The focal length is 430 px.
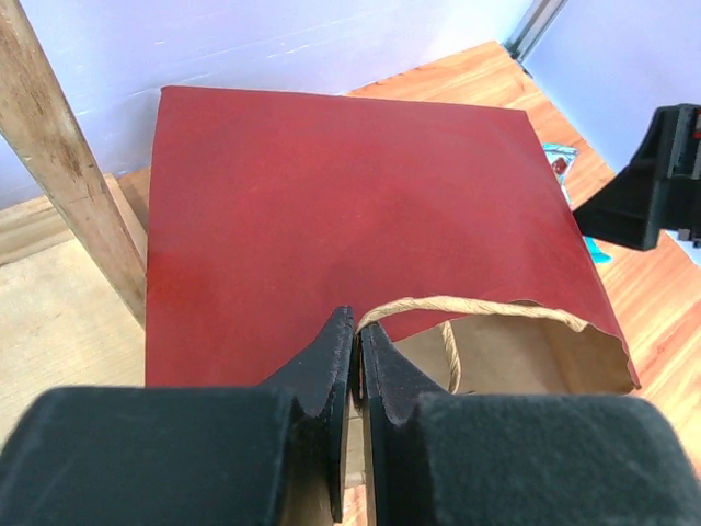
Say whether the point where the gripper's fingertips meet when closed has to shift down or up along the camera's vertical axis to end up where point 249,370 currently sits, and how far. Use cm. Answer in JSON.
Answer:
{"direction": "down", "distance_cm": 3.3}

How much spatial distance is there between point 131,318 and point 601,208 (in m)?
0.388

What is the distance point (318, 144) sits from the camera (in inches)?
12.00

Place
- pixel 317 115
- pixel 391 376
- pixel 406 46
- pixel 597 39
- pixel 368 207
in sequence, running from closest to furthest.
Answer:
1. pixel 391 376
2. pixel 368 207
3. pixel 317 115
4. pixel 406 46
5. pixel 597 39

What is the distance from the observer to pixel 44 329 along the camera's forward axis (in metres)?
0.325

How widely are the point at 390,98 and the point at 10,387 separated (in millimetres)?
467

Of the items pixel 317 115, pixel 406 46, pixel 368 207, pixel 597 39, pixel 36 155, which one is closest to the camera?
pixel 36 155

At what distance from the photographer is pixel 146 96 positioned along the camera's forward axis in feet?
1.117

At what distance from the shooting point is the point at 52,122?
10.8 centimetres

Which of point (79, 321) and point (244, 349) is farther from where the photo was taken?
point (79, 321)

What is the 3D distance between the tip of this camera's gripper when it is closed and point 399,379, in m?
0.064

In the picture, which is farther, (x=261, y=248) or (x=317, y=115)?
(x=317, y=115)

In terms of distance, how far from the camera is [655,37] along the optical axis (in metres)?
0.524

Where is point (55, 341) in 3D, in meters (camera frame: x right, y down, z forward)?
(-0.231, 0.057, 0.324)

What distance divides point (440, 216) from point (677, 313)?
1.293 ft

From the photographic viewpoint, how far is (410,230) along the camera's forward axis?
280mm

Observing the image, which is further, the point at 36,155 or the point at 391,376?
the point at 36,155

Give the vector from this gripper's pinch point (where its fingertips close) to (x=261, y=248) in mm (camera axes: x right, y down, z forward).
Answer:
(-56, -29, 104)

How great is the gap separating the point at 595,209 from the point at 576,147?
0.900ft

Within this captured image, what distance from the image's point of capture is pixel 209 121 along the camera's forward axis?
30.4cm

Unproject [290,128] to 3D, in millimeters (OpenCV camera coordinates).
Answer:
(-48, -100, 309)

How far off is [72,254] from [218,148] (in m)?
0.169

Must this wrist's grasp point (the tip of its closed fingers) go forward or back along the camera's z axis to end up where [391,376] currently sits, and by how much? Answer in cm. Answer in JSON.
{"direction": "back", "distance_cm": 6.1}

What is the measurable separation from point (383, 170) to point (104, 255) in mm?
190

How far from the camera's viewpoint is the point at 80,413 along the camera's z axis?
3.3 centimetres

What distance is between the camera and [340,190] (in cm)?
28.6

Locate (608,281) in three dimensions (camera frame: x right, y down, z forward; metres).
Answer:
(0.293, 0.017, 0.494)
